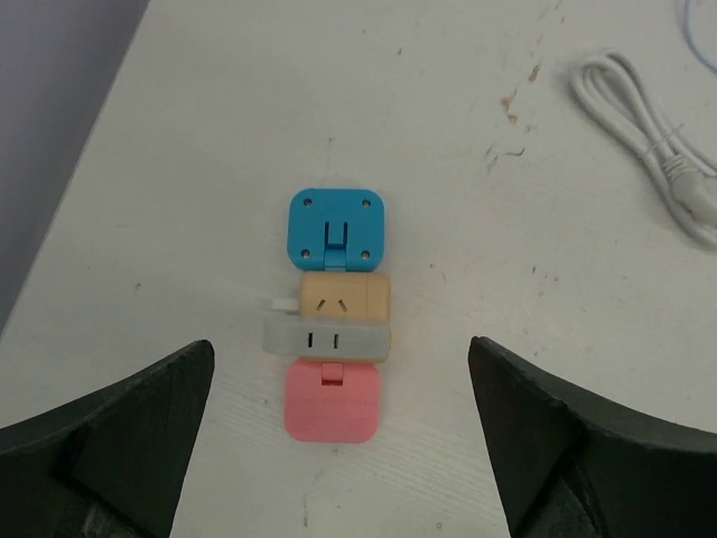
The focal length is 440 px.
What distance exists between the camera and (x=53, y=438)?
0.242ft

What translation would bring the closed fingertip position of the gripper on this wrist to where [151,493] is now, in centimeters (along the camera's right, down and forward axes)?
(-4.3, 2.9, -4.4)

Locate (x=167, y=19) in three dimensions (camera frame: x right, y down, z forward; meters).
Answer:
(-0.158, -0.202, 0.345)

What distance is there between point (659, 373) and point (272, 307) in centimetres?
29.3

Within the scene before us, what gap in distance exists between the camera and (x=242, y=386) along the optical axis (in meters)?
0.323

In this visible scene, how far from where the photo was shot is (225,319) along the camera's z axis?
1.071ft

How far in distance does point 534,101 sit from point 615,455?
1.090 feet

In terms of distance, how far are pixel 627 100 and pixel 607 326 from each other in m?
0.168

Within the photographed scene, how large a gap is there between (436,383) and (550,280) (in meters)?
0.116

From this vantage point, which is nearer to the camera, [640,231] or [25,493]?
[25,493]

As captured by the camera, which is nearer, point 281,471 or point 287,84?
point 281,471

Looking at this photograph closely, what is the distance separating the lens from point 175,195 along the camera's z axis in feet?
1.094

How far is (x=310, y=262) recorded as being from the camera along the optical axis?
0.287 metres

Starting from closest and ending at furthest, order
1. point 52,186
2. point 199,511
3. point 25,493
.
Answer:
point 25,493
point 199,511
point 52,186

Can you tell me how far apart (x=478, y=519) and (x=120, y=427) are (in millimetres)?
300

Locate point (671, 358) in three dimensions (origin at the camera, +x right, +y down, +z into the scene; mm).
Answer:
(230, 64, 324)

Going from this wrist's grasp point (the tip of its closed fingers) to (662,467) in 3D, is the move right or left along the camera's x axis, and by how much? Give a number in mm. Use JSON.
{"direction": "right", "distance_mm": 46}

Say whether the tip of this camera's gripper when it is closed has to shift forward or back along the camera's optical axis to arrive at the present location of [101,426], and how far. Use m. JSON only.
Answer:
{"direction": "back", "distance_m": 0.064}

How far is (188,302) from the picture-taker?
32.7 centimetres

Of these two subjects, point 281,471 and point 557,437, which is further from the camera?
point 281,471

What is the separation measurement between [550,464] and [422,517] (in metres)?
0.268

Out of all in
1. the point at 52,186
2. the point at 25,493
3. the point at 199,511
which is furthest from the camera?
the point at 52,186

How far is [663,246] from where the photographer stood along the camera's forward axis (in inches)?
13.02

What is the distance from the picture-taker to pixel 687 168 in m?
0.303

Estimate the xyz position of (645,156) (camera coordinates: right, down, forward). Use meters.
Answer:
(0.209, -0.087, 0.323)

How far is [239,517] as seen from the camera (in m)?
0.316

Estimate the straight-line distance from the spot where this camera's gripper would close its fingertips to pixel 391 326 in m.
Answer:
0.180
